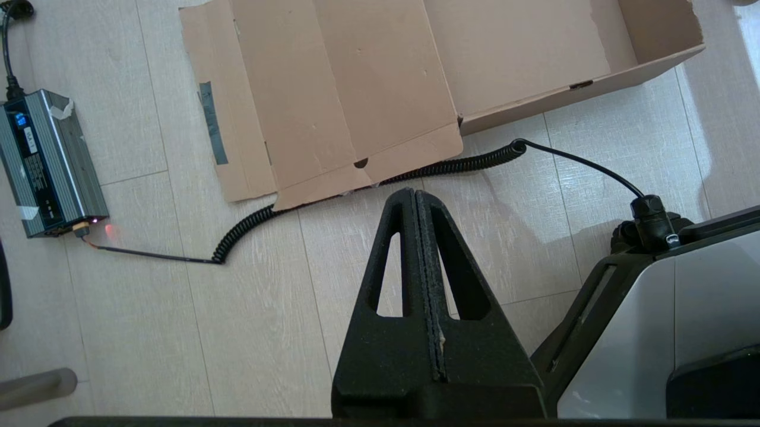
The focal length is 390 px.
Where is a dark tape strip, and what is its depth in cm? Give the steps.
Position in the image: (206, 96)
Edge pixels: (203, 83), (221, 164)
Apparent size = √((221 − 203)² + (164 − 83)²) = 83 px
Actual size ≈ 14.5 cm
Distance from the camera = focal length × actual size ÷ apparent size = 390 × 14.5 ÷ 83 = 68.1 cm
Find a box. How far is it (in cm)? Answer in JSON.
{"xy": [333, 77], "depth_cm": 59.9}
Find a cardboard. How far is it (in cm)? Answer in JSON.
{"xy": [328, 105], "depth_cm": 60.7}
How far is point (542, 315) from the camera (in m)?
0.611
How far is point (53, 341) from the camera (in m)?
0.704
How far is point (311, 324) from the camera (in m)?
0.651
